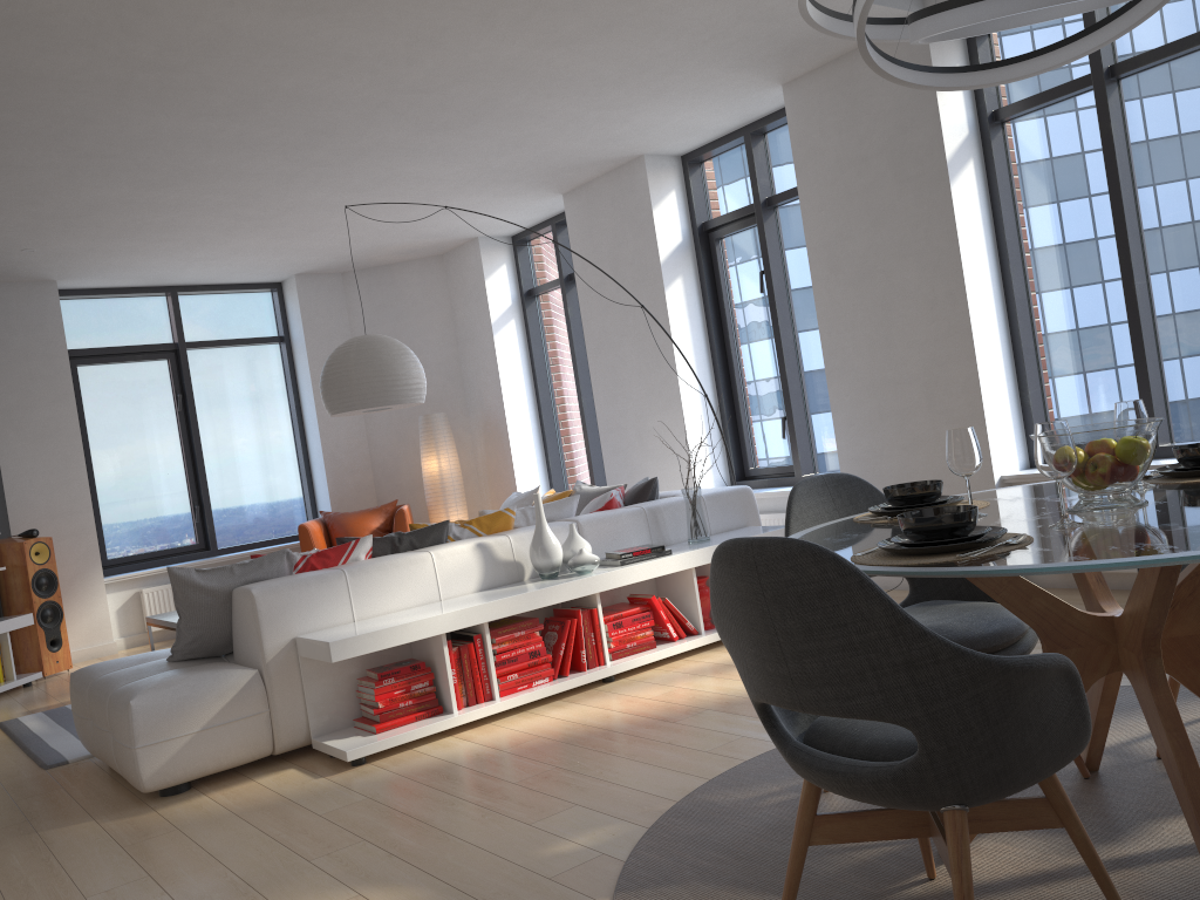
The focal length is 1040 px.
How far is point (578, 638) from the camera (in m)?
4.735
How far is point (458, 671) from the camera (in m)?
4.396
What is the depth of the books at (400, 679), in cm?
431.2
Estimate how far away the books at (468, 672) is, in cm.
444.7
